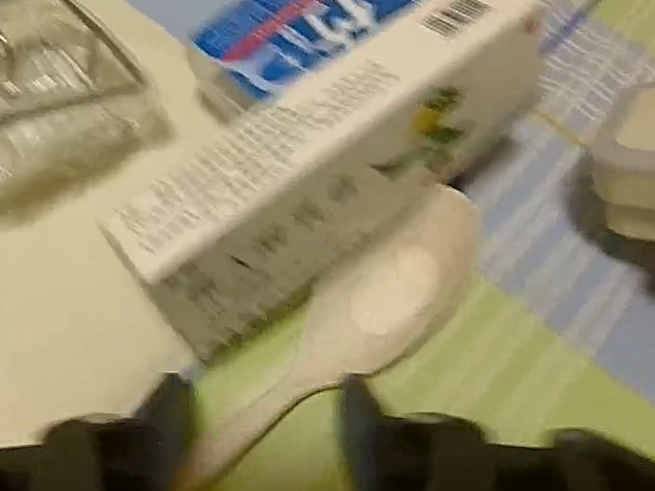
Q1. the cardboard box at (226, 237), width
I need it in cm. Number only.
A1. 4.3

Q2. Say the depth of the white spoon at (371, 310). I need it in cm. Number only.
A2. 17.4

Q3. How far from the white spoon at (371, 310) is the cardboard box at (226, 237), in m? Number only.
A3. 0.051

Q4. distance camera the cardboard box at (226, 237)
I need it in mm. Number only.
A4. 144

